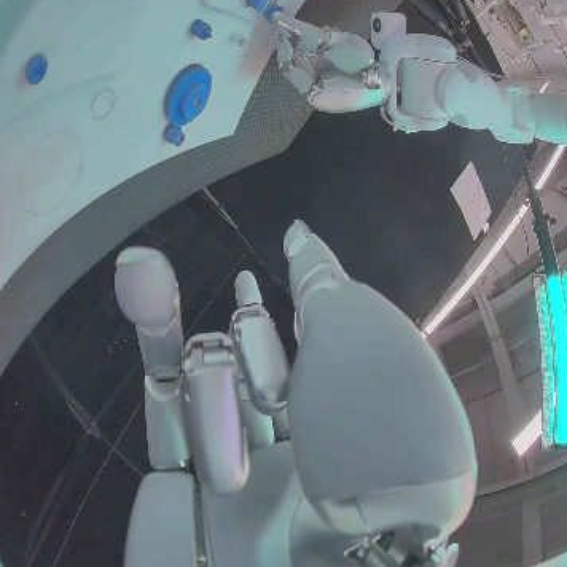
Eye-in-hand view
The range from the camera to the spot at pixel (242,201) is one hundred one centimetres.
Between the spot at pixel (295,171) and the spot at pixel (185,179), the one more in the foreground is the spot at pixel (185,179).
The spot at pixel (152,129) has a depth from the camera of twenty centimetres.
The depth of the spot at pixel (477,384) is one hundred eighty centimetres.
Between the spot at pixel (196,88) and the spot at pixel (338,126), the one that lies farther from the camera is the spot at pixel (338,126).
